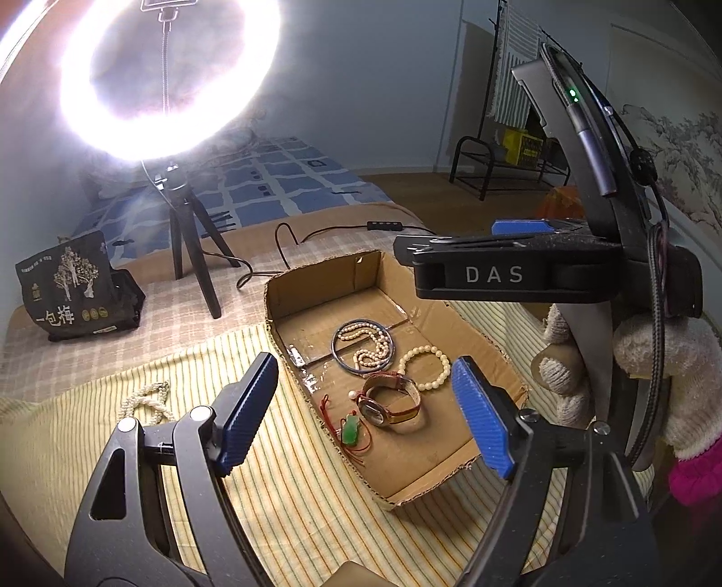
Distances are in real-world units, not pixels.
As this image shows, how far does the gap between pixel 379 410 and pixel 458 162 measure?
2.284 metres

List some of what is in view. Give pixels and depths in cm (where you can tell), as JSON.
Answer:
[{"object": "open cardboard box", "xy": [316, 276], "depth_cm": 33.9}, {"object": "black tripod", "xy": [194, 253], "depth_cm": 31.2}, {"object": "black printed bag", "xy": [72, 289]}, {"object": "brown-strapped watch", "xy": [377, 413], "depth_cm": 23.1}, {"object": "cream bead bracelet", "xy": [446, 366]}, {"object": "white pearl necklace", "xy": [144, 402]}]

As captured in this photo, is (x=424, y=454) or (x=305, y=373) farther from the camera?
(x=305, y=373)

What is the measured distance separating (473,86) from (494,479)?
2425mm

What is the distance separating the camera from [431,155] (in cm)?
196.5

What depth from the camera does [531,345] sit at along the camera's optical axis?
333 mm

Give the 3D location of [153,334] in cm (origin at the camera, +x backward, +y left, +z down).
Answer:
(-29.5, 28.1, 6.7)

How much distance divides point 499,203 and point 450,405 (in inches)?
72.24

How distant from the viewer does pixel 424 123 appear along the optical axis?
5.769 ft

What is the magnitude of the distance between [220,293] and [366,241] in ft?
0.882

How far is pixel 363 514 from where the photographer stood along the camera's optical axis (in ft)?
0.583

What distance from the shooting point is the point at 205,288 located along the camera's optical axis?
0.333m

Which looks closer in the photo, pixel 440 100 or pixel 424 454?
pixel 424 454

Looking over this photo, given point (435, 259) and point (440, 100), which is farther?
point (440, 100)

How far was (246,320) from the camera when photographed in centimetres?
33.8

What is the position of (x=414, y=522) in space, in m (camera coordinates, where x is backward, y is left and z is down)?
(-0.173, -0.045, 0.205)

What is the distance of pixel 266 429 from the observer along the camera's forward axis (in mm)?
231

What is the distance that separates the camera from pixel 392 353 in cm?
30.5
